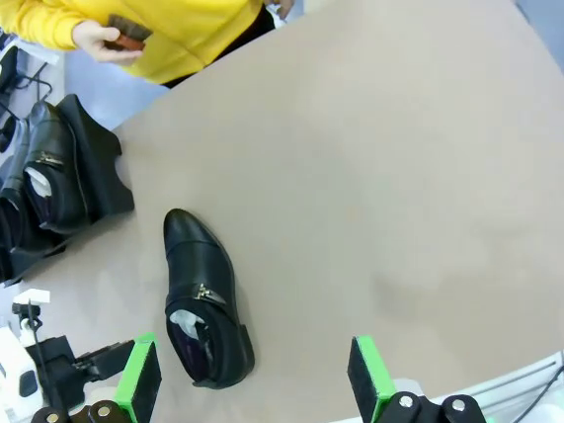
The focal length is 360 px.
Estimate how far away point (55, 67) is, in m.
2.408
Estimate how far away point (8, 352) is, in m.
0.288
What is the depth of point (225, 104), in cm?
54.7
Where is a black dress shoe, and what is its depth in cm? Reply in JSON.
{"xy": [207, 335], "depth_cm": 44.3}
